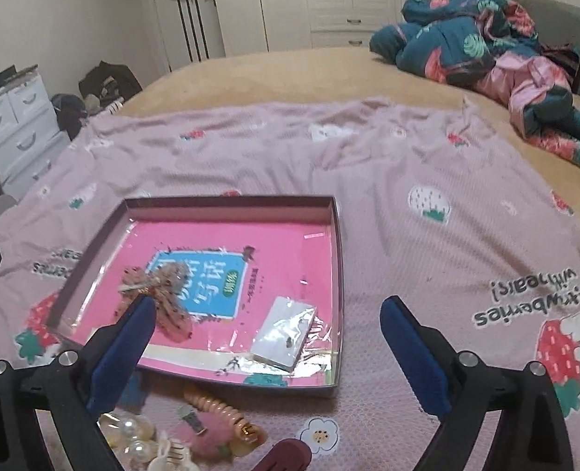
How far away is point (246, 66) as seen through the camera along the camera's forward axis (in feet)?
3.709

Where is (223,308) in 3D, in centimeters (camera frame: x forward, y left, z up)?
(27.9, 6.6, -7.5)

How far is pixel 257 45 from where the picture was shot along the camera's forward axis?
2.145 metres

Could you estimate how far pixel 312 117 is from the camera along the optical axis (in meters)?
0.558

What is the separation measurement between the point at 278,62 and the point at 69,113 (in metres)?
1.264

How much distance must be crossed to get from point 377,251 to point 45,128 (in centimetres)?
168.2

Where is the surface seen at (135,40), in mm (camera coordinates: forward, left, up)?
(2138, 1590, 2045)

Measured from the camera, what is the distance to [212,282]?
30.0cm

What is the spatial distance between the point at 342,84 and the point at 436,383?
3.008 ft

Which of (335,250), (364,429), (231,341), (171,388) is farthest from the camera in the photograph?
(335,250)

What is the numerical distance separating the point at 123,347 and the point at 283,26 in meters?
2.685

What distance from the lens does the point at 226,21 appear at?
6.449 ft

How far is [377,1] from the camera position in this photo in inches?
69.83

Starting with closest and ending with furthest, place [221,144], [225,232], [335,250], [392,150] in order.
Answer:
[335,250]
[225,232]
[392,150]
[221,144]

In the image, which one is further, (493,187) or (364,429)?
(493,187)

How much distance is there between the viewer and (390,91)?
75.5cm

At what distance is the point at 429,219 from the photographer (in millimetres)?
330

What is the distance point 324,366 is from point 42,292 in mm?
385

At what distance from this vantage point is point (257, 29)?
6.668 feet

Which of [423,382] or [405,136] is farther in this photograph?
[405,136]

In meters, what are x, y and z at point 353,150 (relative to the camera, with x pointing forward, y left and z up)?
(0.464, -0.109, 0.143)

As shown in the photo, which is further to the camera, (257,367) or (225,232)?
(225,232)

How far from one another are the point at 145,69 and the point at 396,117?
3058 millimetres
